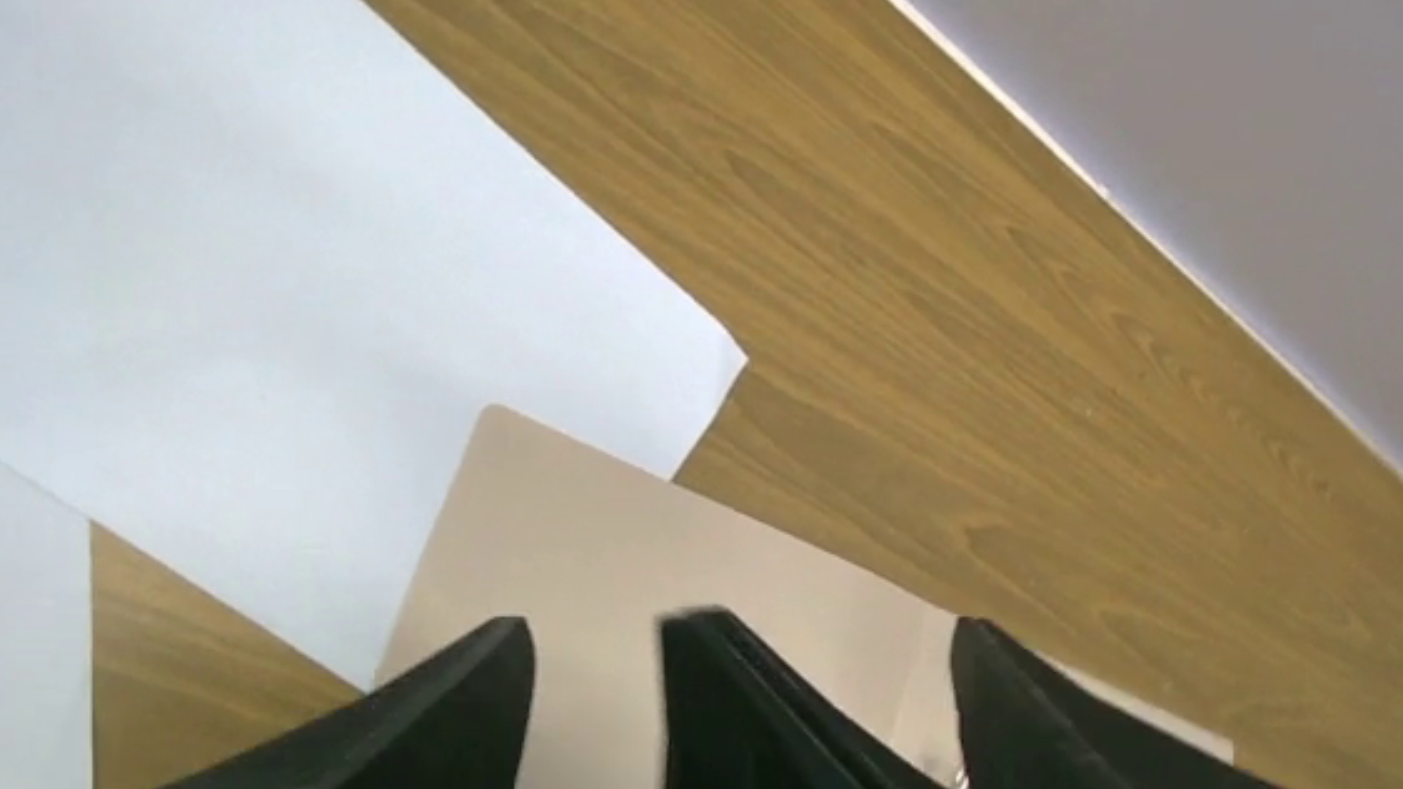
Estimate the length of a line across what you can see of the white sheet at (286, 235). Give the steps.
Physical size ~ 20.8 cm
Edge pixels: (55, 493), (434, 72)
Size in the image = sqrt((434 - 55)**2 + (493 - 72)**2) = 566 px
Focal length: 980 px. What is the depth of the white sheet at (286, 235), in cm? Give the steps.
Distance = focal length * physical size / size in the image = 980 * 20.8 / 566 = 36.0 cm
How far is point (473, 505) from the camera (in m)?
0.38
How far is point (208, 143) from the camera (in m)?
0.34
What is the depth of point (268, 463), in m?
0.34
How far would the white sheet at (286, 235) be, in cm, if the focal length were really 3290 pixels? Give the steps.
Distance = focal length * physical size / size in the image = 3290 * 20.8 / 566 = 120.9 cm
